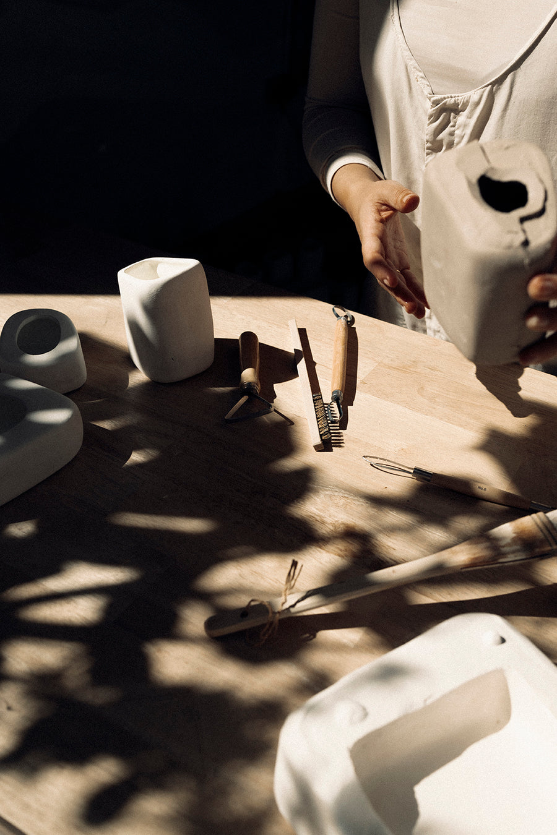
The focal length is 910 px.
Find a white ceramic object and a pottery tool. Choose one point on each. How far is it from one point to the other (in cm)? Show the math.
White ceramic object: pixel (168, 317), depth ≈ 81.6 cm
Pottery tool: pixel (310, 388), depth ≈ 83.5 cm
Offset across the image ≈ 14.2 cm
Depth offset = 83.5 - 81.6 = 1.9 cm
Straight-line distance = sqrt(offset across the image^2 + depth offset^2) = sqrt(14.2^2 + 1.9^2) = 14.3 cm
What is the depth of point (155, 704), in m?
0.618
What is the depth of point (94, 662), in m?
0.640
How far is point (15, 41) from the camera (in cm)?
122.1
